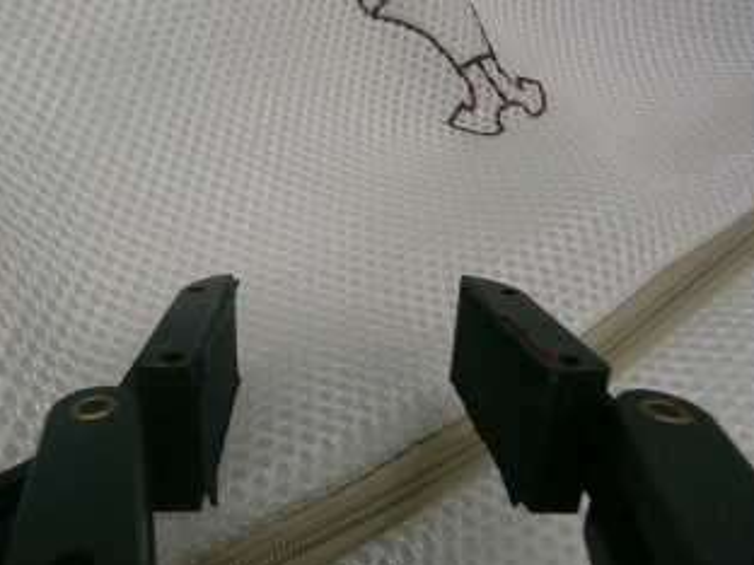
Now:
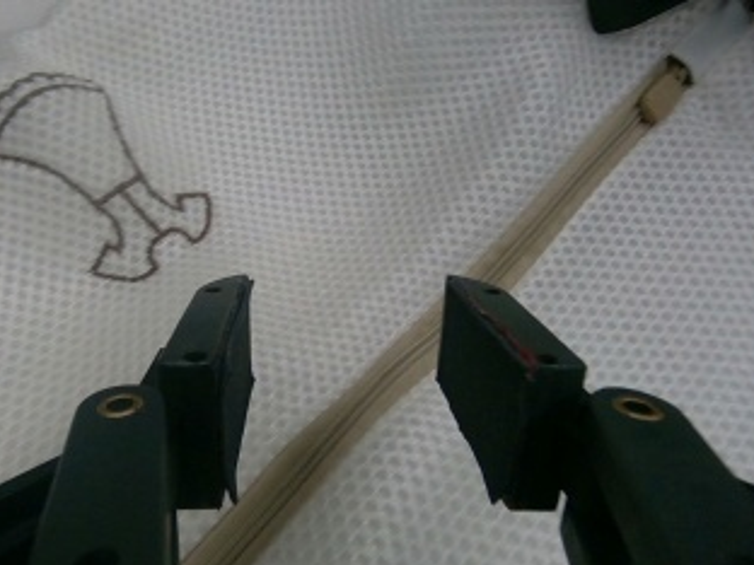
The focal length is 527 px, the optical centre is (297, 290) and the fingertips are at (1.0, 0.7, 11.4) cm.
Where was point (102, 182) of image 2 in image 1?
[465, 50]
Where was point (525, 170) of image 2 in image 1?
out of view
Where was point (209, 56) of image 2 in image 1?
out of view
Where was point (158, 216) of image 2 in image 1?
[506, 88]
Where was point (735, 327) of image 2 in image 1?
out of view
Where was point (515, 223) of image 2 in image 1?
out of view
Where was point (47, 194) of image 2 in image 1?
[419, 53]
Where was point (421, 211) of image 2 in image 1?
out of view
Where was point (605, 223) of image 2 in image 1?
out of view
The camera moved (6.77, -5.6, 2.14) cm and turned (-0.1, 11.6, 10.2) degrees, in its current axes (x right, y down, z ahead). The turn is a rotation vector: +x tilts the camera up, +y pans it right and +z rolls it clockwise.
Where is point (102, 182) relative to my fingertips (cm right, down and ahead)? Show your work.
In image 1: (465, 50)
Lens distortion: small
Without the rotation = (465, 50) rotated by (0.1, -11.6, -10.2) degrees = (311, 41)
Shift in x = 311 - 102 = 209 px
Pixels from centre = 311 - 297 = 14 px
Depth = (focal length * move right - pixels from centre * move ahead) / shift = (527 * 6.77 - 14 * 2.14) / 209 = (3567.79 - 29.96) / 209 = 3537.83 / 209 = 16.9 cm
Right of the camera = (x - centre x) * depth / focal length = (102 - 297) * 16.9 / 527 = -6.3 cm
Down from the camera = (y - centre y) * depth / focal length = (182 - 290) * 16.9 / 527 = -3.5 cm
From the fingertips = (right, down, depth) - fingertips = (-6.3, -3.5, 16.9) - (1.0, 0.7, 11.4) = (-7.3, -4.2, 5.5) cm
Between the fingers? no
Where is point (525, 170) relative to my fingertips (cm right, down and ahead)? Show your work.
In image 1: out of view, so can't triangulate
Depth by eye ≈ 18.5 cm
Right of the camera = (x - centre x) * depth / focal length = (525 - 297) * 18.5 / 527 = 8.0 cm
Down from the camera = (y - centre y) * depth / focal length = (170 - 290) * 18.5 / 527 = -4.2 cm
From the fingertips = (right, down, depth) - fingertips = (8.0, -4.2, 18.5) - (1.0, 0.7, 11.4) = (7.0, -4.9, 7.1) cm
Between the fingers? no
